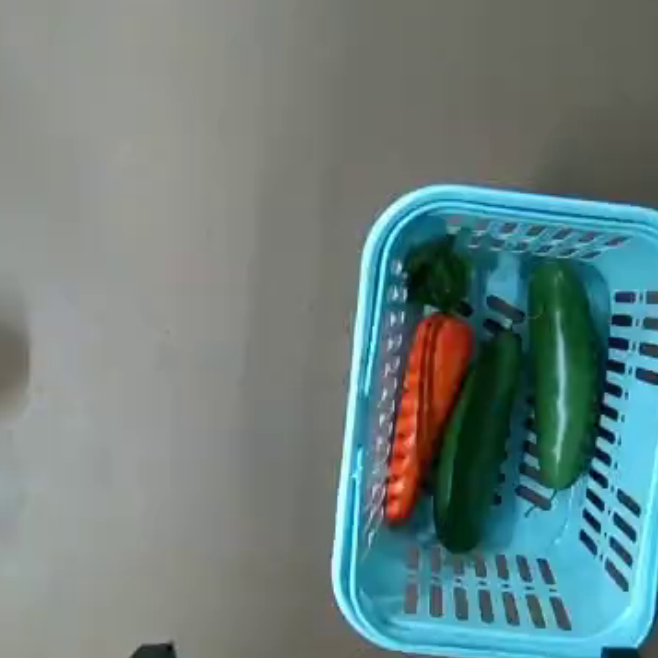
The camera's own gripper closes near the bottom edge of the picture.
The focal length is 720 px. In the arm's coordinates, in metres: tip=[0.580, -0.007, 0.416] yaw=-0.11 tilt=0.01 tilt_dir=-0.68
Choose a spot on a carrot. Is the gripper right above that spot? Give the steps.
Carrot: pixel (426, 413)
Going straight down, the gripper lands at: (420, 416)
Offset right in the image ≈ 0.005 m
Offset up in the image ≈ 0.002 m
Image right, in the arm's axes = (cos(yaw), sin(yaw)) = (cos(-0.11), sin(-0.11)) = (0.994, -0.110)
Image up, in the arm's axes = (-sin(yaw), cos(yaw)) = (0.110, 0.994)
Move = offset right × image right + offset up × image up = 0.005 × (0.994, -0.110) + 0.002 × (0.110, 0.994) = (0.005, 0.001) m
New position = tip + move = (0.580, -0.007) + (0.005, 0.001) = (0.585, -0.006) m
Distance to move = √(0.005² + 0.001²) = 0.005 m
Lined up (within 0.02 m)? 0.005 < 0.02, so yes
